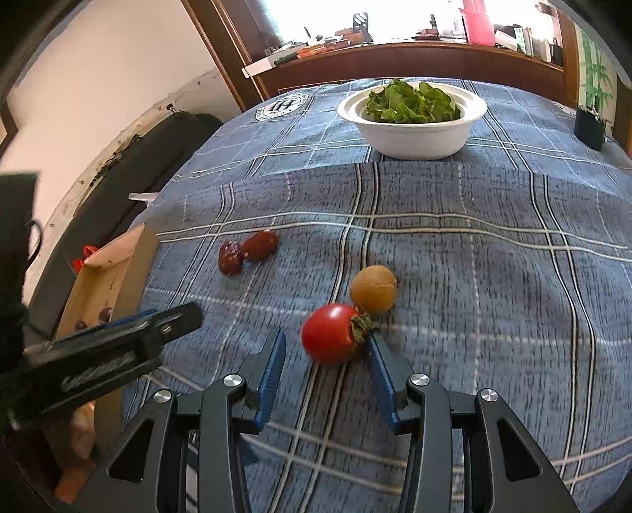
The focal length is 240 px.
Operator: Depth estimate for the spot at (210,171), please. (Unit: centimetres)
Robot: Close to 34.3 cm.
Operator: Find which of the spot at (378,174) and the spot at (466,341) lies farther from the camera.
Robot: The spot at (378,174) is further.
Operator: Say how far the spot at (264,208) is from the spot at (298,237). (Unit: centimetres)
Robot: My estimate is 6.7 cm.
